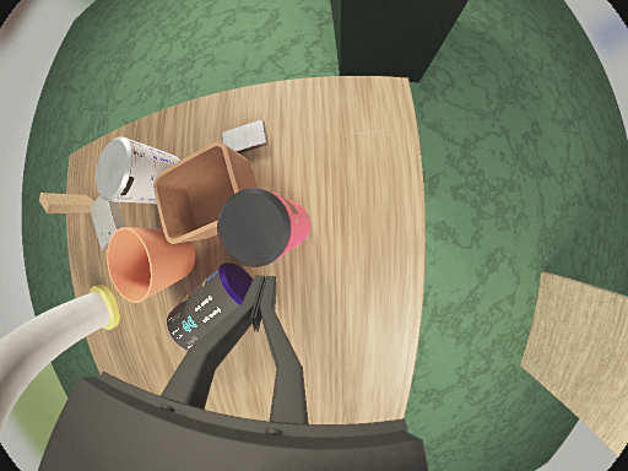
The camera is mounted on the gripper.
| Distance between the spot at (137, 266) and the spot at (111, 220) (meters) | 0.116 |
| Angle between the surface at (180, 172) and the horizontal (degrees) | 89 |
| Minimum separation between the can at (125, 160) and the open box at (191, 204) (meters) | 0.006 |
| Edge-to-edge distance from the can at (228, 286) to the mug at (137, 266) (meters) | 0.024 |
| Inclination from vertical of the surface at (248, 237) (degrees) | 90 |
